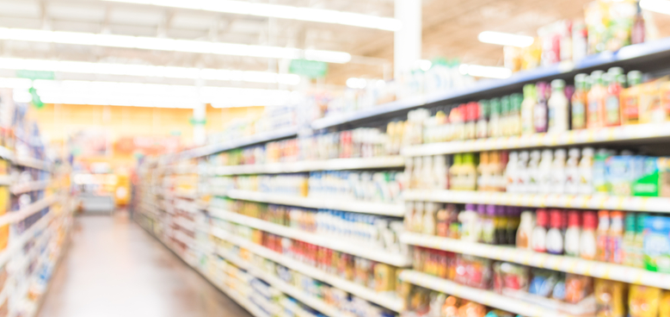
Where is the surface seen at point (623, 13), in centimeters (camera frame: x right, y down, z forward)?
(119, -60, 215)

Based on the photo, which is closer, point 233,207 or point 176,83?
point 233,207

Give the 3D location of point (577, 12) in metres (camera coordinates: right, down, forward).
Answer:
(6.19, -3.72, 13.41)

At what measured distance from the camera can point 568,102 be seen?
2315 mm

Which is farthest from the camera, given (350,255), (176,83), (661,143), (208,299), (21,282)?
(176,83)

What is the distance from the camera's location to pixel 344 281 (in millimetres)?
4086

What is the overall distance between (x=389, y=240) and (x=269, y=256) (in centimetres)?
239

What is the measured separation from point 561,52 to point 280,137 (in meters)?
3.88

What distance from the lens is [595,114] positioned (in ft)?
7.10

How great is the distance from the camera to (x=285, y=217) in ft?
17.8

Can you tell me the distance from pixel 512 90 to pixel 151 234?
13.5 metres

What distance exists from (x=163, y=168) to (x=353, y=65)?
8844 mm

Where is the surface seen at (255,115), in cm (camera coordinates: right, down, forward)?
(-100, -53, 683)

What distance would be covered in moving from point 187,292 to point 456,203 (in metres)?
5.38

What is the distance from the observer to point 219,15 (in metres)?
13.7

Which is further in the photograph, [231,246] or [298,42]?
[298,42]

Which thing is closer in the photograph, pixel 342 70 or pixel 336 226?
pixel 336 226

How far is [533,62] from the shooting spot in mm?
2537

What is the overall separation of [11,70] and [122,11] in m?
6.69

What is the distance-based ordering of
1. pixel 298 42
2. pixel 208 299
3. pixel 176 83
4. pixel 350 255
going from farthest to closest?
pixel 176 83 → pixel 298 42 → pixel 208 299 → pixel 350 255

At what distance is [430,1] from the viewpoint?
1267 cm

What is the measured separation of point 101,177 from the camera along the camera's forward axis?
24348mm

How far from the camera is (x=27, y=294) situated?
19.5ft
